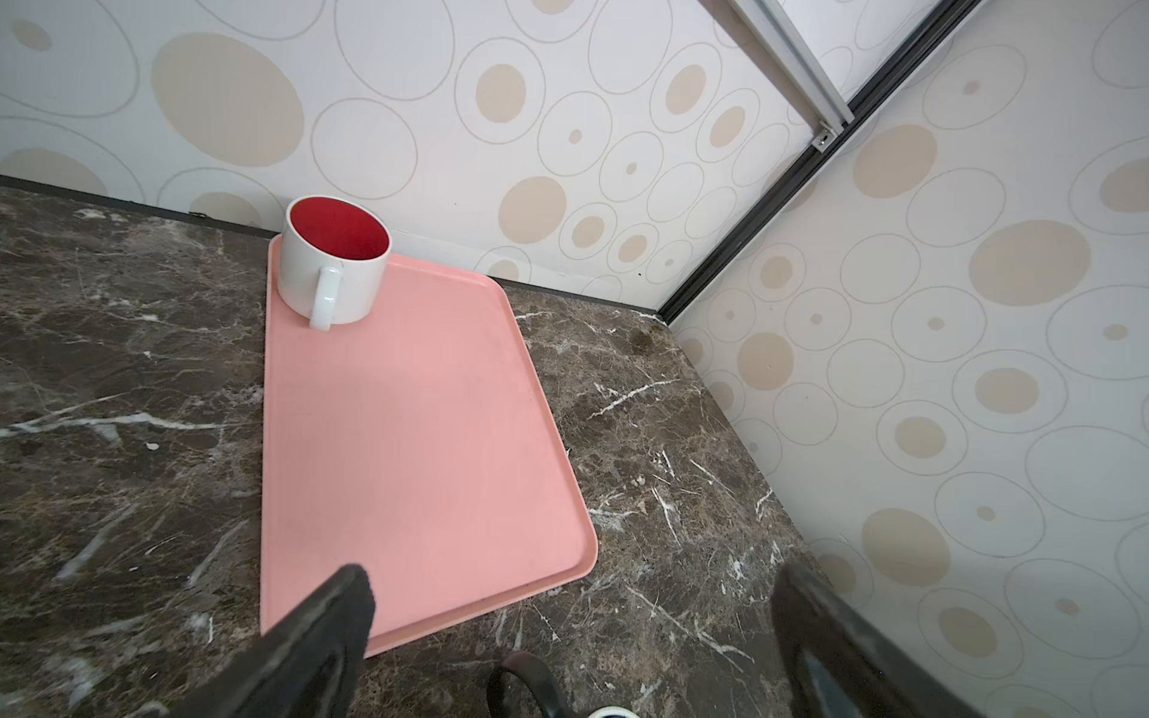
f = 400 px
Express the location of the mug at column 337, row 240 relative to the camera as a 3D vector in mm, with the axes being x right, y down, z forward. -> (-228, -108, 393)
